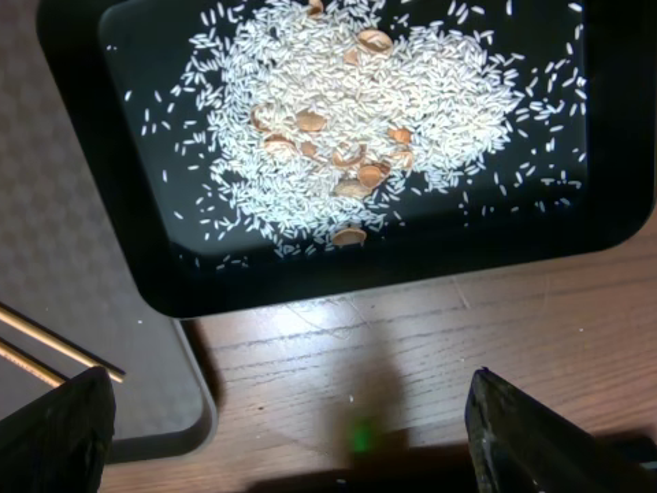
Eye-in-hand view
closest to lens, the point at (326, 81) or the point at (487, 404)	the point at (487, 404)
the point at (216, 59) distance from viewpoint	0.24 m
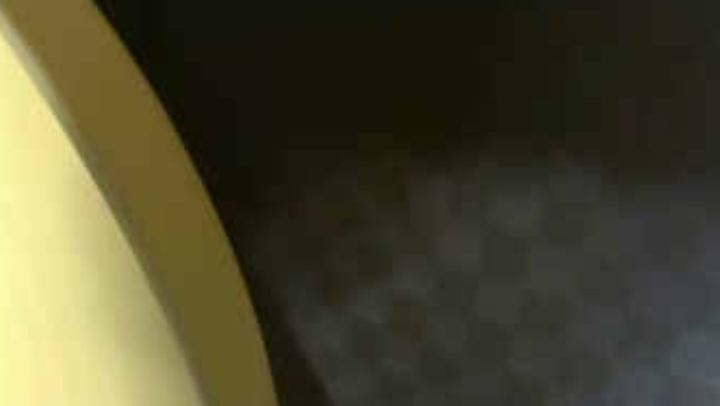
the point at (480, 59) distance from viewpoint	0.19 m
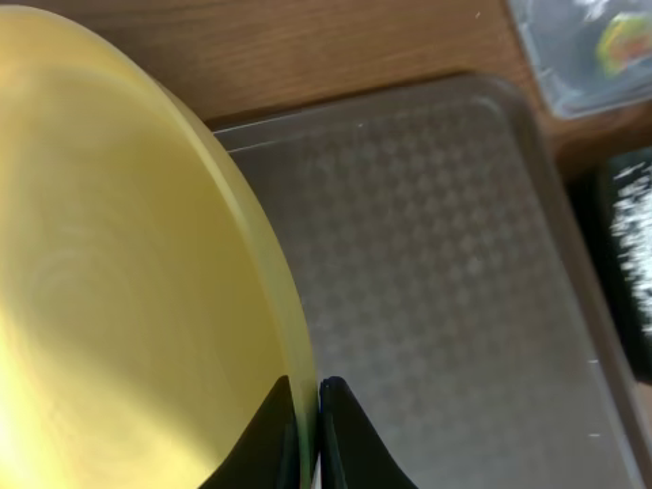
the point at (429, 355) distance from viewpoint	0.32 m
